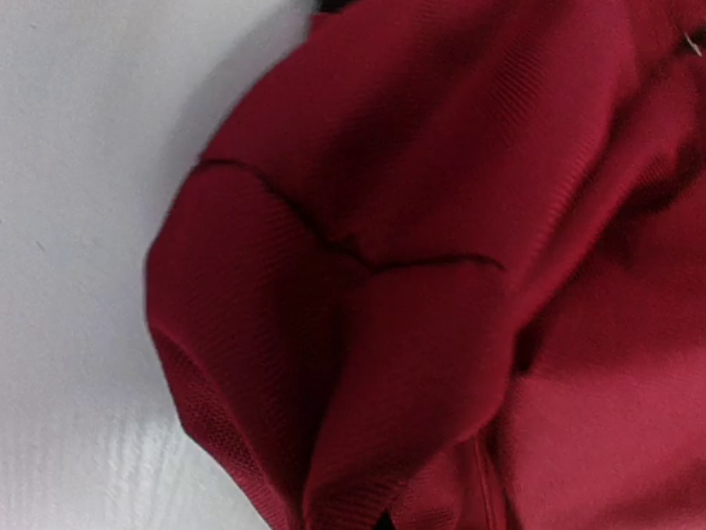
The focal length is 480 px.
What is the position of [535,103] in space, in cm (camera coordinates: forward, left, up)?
(11.2, -4.6, 4.1)

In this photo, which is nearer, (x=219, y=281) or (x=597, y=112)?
(x=219, y=281)

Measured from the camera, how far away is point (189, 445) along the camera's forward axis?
0.361ft

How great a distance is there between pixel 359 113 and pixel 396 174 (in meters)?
0.02

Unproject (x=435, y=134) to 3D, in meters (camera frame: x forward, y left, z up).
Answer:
(0.112, -0.020, 0.031)

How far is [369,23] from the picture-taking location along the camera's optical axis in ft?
0.34

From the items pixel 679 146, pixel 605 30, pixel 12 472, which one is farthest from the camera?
pixel 679 146

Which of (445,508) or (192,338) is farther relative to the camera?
(445,508)

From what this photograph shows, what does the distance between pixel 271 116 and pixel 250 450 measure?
0.231 ft

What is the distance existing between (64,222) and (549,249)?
0.12m

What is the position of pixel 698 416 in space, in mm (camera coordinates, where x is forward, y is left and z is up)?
(136, -124, -54)

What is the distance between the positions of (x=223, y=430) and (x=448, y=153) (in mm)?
82

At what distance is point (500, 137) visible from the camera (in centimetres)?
11.1

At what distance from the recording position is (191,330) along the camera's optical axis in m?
0.09

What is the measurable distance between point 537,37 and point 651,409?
120mm

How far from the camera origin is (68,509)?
0.319ft

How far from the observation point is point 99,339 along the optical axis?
9.3cm

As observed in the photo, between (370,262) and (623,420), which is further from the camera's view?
(623,420)

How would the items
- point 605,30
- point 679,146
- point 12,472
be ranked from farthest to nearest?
point 679,146 > point 605,30 > point 12,472

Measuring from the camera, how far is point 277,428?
9.2 centimetres

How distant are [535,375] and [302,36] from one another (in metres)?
0.11

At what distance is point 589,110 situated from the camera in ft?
0.39

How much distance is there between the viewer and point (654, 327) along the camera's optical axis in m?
0.13
